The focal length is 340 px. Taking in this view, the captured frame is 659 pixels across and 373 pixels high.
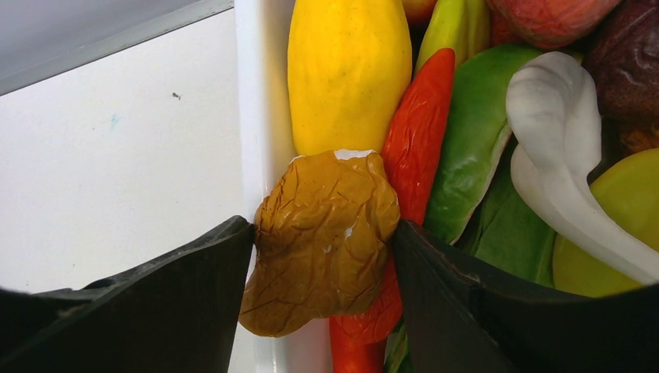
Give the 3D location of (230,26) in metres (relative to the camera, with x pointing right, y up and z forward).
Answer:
(-0.096, 0.159, 0.333)

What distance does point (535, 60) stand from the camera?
0.431 feet

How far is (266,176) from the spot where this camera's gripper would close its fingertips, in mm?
35

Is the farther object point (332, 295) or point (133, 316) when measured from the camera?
point (332, 295)

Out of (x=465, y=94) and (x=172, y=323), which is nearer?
(x=172, y=323)

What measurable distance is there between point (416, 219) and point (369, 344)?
2.90 inches

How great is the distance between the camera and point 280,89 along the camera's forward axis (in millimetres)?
166

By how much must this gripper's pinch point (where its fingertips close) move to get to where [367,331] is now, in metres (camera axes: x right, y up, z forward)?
(0.022, -0.050, 0.006)

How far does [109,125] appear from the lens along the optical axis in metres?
0.37

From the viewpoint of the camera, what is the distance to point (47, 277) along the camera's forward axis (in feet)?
1.26

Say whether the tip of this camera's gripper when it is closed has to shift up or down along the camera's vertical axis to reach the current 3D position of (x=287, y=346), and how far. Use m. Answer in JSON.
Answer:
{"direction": "down", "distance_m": 0.056}

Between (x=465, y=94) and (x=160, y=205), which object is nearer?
(x=465, y=94)

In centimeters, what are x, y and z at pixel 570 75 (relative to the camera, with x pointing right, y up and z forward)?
(9.5, 4.3, 13.0)

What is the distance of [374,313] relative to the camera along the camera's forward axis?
15.1 cm

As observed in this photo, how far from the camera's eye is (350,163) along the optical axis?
0.446 ft

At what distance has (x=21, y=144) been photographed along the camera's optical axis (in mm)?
407

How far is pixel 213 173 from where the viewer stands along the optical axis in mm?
330

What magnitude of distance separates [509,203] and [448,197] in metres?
0.03

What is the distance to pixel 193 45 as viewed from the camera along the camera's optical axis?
0.34 metres

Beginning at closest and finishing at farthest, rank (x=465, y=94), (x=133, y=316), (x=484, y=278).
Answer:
(x=133, y=316) → (x=484, y=278) → (x=465, y=94)

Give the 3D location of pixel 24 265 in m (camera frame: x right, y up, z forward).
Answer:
(-0.362, -0.096, 0.396)

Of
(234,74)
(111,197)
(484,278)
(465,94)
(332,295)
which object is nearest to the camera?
(484,278)

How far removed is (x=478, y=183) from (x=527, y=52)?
69mm

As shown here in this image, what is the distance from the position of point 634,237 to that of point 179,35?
15.48 inches

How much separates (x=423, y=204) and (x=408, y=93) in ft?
0.16

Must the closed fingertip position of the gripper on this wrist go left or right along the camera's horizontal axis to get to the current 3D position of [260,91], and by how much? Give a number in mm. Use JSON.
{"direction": "left", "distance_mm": 29}

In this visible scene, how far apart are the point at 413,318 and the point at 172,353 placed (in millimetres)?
76
